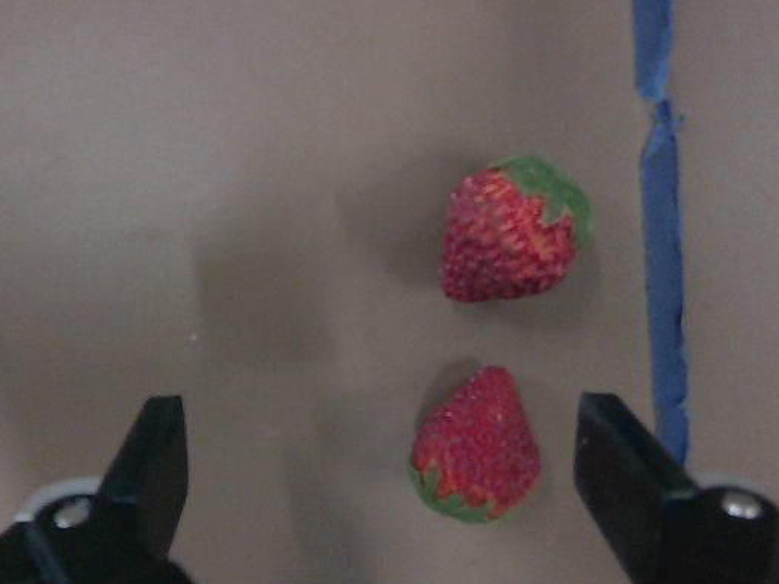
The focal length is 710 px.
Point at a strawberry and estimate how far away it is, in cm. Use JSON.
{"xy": [520, 219], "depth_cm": 15.1}
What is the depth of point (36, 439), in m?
0.191
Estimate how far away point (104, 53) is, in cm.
16.6
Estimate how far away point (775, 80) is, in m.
0.173
